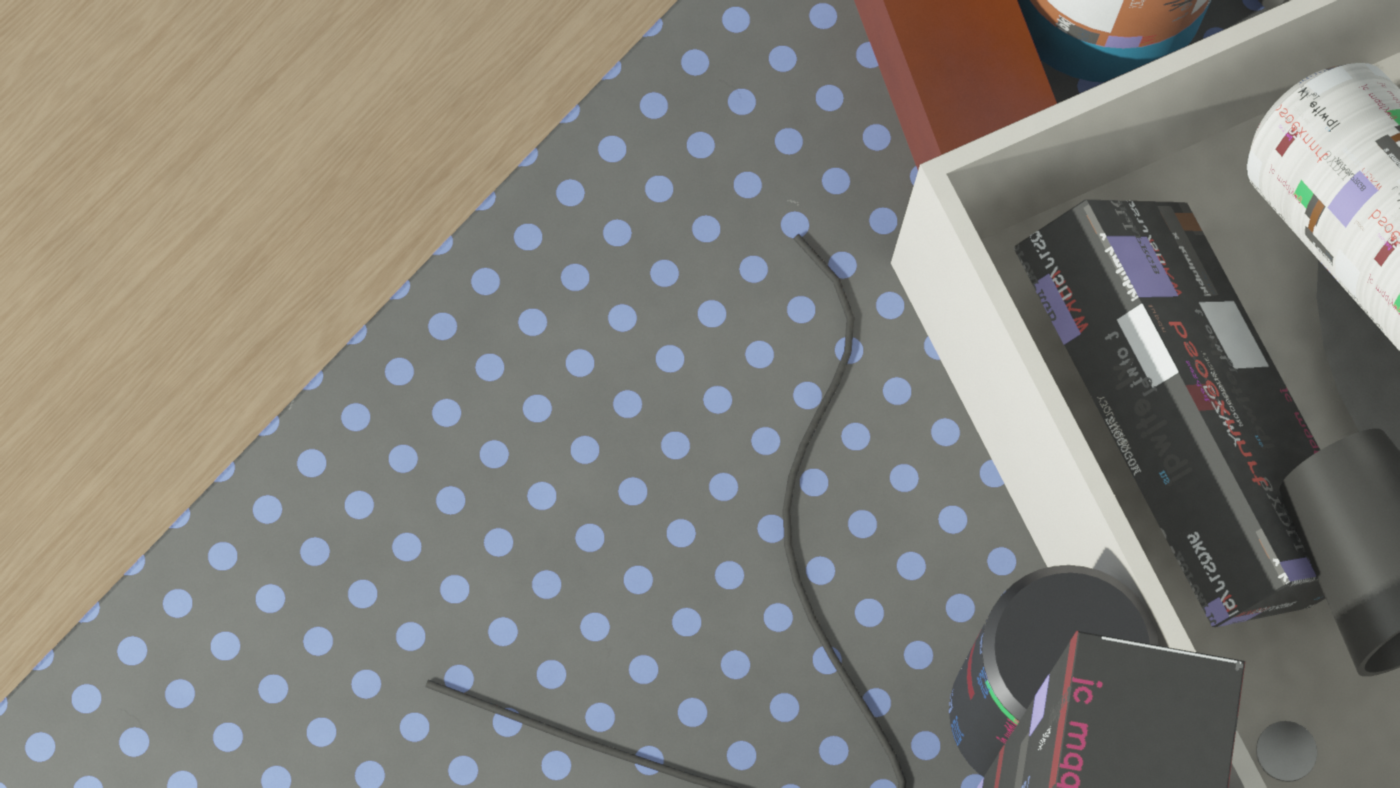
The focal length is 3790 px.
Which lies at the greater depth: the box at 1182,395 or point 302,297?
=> Point 302,297.
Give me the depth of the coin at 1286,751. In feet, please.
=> 5.0 feet.
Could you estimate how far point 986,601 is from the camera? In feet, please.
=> 5.0 feet.
